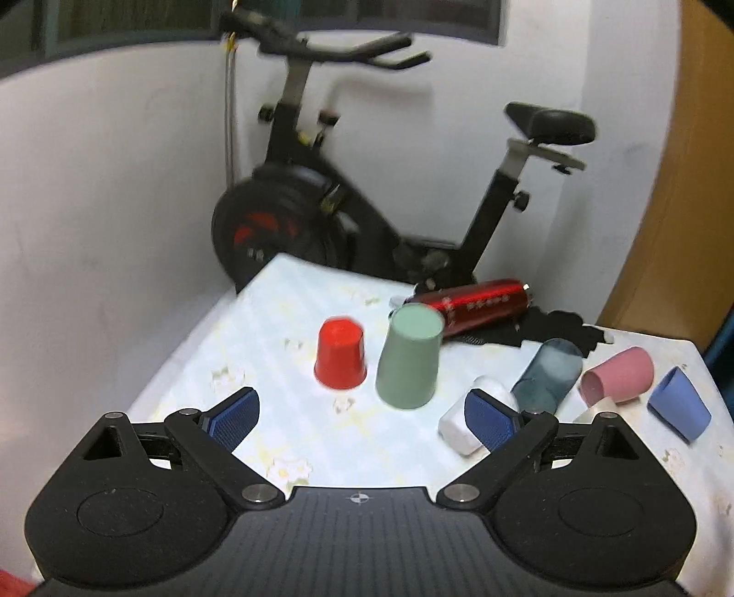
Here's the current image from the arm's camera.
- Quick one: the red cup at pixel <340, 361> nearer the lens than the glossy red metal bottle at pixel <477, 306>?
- Yes
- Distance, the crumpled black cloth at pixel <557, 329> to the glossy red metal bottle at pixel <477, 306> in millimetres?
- 163 millimetres
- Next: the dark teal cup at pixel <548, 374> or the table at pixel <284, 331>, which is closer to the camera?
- The dark teal cup
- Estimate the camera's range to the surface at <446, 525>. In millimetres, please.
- 50 millimetres
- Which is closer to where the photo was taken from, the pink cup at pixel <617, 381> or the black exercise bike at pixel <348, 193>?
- The pink cup
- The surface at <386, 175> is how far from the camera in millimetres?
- 1035 millimetres
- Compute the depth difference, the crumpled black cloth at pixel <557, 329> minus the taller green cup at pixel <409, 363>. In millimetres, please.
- 144 millimetres
